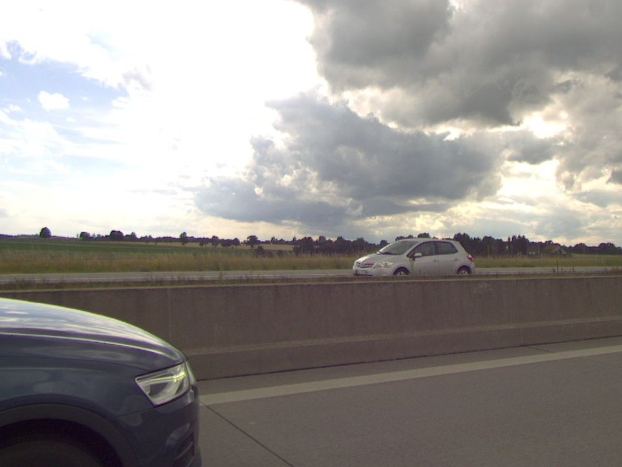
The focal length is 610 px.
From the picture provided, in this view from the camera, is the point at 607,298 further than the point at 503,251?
No

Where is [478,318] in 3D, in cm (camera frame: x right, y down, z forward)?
(236, 110, 829)

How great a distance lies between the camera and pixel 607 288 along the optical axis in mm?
9821

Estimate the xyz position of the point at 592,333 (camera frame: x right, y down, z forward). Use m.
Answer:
(4.34, 1.45, 9.22)

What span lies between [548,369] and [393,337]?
1775mm

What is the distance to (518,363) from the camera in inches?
277

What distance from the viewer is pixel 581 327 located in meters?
9.28

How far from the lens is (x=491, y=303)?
8458 millimetres

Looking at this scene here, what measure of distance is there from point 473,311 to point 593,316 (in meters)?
2.52

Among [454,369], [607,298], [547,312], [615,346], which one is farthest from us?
[607,298]

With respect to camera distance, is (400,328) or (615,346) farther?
(615,346)

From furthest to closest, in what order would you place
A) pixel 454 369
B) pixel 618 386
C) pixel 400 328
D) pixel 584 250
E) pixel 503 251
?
1. pixel 584 250
2. pixel 503 251
3. pixel 400 328
4. pixel 454 369
5. pixel 618 386

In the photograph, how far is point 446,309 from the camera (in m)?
8.02

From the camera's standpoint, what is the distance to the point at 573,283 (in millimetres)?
9432

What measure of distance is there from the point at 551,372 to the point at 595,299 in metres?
3.57

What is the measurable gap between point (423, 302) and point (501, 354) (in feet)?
3.65

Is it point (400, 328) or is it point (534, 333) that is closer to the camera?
point (400, 328)

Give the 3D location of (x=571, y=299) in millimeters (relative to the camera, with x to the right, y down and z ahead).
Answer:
(4056, 968, 9291)

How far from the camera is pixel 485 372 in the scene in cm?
660

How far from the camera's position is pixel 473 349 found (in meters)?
7.85

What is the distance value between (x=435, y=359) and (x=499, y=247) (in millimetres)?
14752

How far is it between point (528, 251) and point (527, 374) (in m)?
37.9

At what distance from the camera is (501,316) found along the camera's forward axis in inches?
336
